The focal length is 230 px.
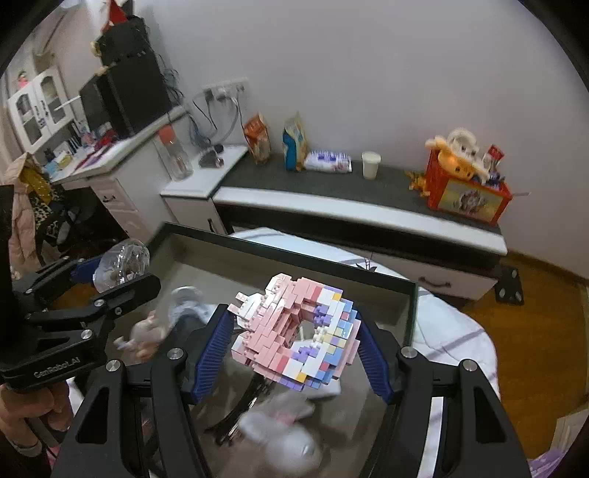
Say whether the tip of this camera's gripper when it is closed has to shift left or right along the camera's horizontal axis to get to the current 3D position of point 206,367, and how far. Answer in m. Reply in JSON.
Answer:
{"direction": "left", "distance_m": 0.033}

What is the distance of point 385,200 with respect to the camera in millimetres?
755

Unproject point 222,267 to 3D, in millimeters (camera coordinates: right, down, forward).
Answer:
(-78, 18, 256)

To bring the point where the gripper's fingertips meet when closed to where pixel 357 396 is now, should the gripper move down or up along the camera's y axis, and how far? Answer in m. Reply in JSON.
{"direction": "down", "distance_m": 0.089}

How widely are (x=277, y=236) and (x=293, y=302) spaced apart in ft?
0.647

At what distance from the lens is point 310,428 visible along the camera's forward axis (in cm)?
15.0

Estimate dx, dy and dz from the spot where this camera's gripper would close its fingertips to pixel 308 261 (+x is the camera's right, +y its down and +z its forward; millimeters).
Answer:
(15, -28, 69)

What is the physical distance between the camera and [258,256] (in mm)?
220

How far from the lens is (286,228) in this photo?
34.16 inches

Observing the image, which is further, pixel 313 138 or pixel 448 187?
pixel 313 138

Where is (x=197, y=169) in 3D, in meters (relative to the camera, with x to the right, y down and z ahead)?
(-0.439, -0.393, 0.963)

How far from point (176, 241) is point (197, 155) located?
3.341ft

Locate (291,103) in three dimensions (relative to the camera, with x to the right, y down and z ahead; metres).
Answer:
(0.007, -0.626, 0.808)

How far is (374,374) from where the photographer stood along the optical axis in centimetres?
7.6

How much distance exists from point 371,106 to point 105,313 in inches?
37.89

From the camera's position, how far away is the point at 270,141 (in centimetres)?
99.2

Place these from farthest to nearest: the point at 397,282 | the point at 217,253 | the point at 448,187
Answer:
the point at 448,187 > the point at 217,253 > the point at 397,282

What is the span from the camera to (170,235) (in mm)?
254

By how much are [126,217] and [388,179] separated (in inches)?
47.03

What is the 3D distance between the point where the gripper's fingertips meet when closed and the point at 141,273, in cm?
11.0

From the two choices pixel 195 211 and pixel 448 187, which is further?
pixel 195 211

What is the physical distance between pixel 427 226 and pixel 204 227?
0.955 metres

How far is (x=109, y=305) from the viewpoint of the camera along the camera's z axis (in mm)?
99

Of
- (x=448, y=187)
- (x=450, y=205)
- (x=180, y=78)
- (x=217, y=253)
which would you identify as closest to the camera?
(x=217, y=253)

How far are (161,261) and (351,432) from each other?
0.279 meters

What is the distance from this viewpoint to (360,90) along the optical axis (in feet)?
2.211

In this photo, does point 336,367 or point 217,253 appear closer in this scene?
point 336,367
